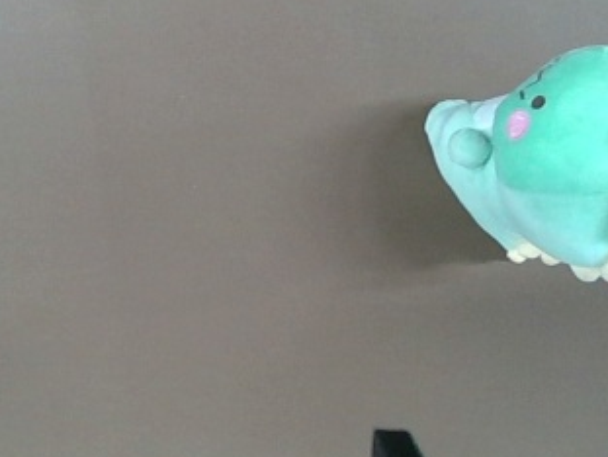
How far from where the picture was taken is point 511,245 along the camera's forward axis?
579 mm

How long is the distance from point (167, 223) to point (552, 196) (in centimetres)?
28.5

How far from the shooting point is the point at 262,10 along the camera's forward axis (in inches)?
21.88

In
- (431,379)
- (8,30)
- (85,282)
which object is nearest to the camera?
(8,30)

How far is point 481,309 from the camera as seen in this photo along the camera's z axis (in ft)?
2.056

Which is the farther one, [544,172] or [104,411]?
[104,411]

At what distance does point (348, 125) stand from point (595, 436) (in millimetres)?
328

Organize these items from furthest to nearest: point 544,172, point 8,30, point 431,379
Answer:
1. point 431,379
2. point 8,30
3. point 544,172

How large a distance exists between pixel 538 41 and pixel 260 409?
35.9cm

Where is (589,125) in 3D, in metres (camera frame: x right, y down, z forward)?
(0.150, -0.055, 0.420)

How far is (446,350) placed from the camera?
0.632 m

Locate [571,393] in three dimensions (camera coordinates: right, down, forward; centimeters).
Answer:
(21.3, 13.2, 65.0)

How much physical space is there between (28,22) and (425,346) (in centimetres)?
40.0

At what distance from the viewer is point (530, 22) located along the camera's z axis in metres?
0.579

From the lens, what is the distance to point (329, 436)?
639 mm

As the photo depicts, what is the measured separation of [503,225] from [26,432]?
0.409m

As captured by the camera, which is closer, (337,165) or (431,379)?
(337,165)

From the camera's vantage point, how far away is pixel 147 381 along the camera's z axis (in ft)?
2.012

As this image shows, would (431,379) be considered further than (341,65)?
Yes

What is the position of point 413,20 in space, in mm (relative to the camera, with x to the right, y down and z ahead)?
(81, -156, 569)

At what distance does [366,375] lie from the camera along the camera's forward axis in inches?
24.80

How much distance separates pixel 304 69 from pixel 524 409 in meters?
0.329

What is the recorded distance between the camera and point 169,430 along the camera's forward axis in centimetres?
62.4
